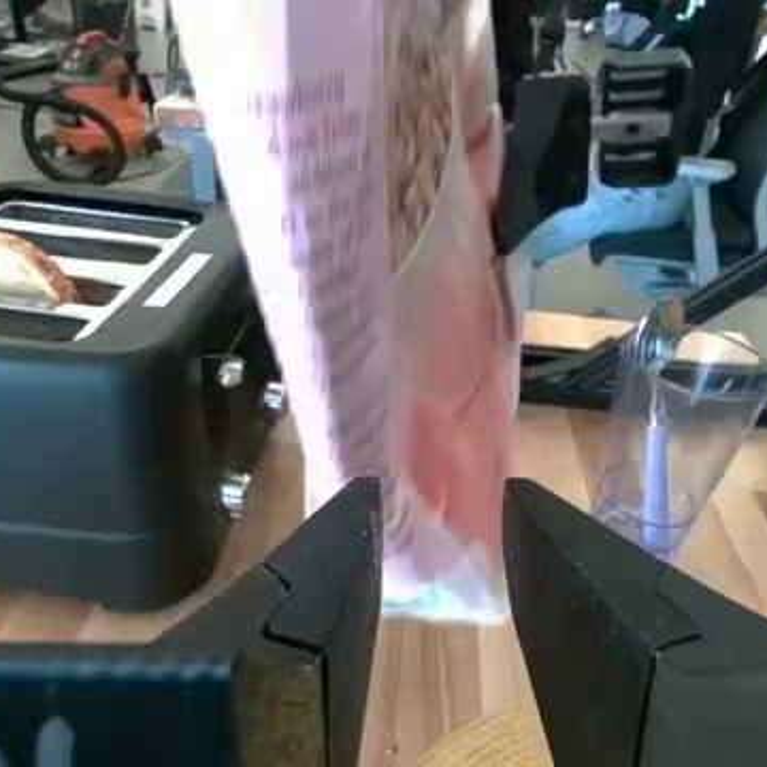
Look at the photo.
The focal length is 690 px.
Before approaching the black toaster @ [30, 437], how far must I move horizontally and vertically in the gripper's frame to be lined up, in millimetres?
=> left: 184 mm; down: 80 mm
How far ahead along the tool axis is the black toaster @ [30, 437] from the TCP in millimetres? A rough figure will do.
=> 207 mm
